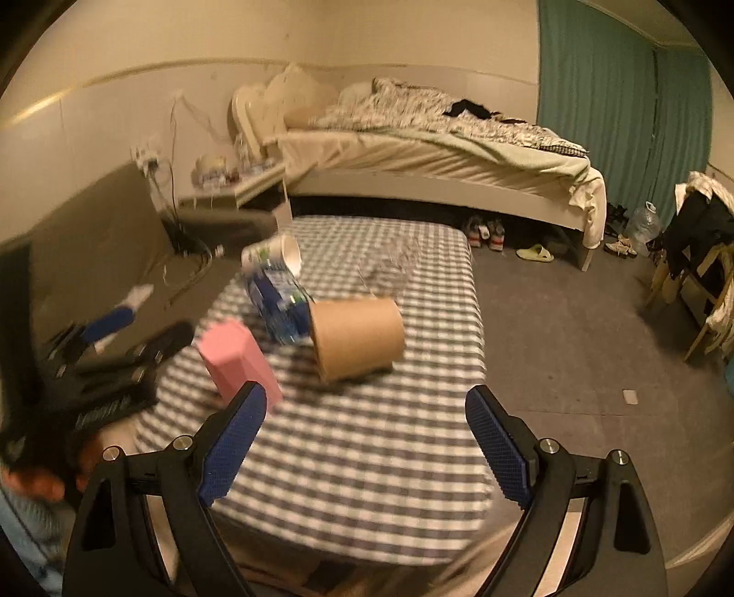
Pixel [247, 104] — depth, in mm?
1222 millimeters
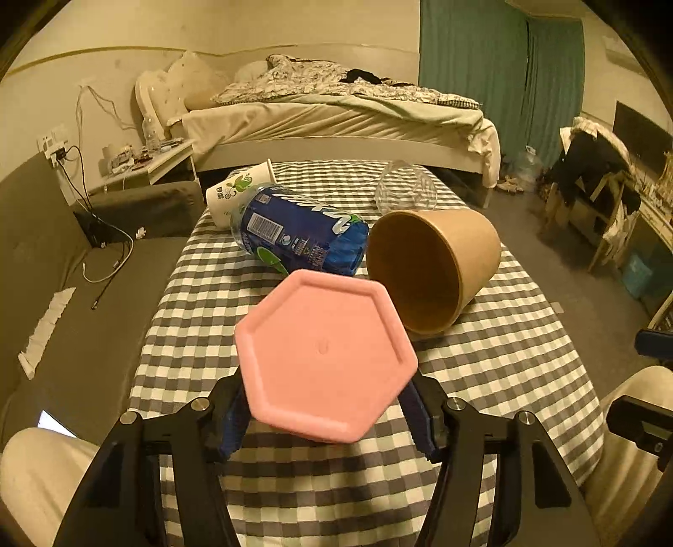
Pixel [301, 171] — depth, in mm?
423 millimeters
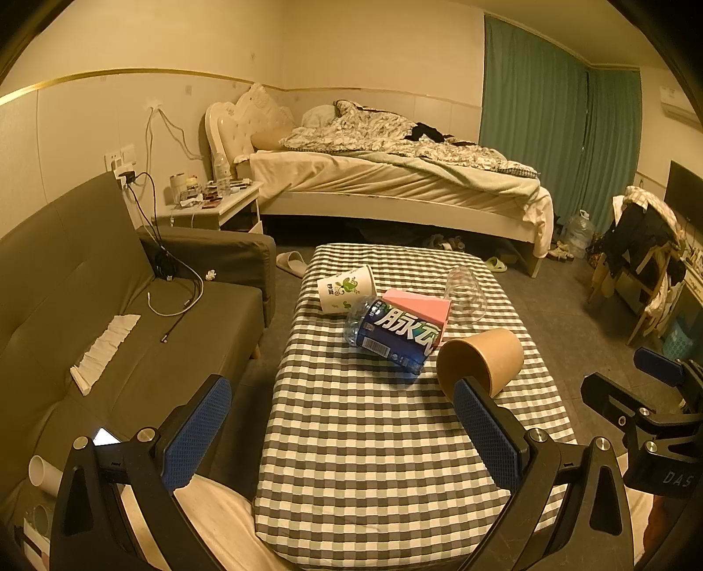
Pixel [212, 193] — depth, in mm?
1082 millimeters
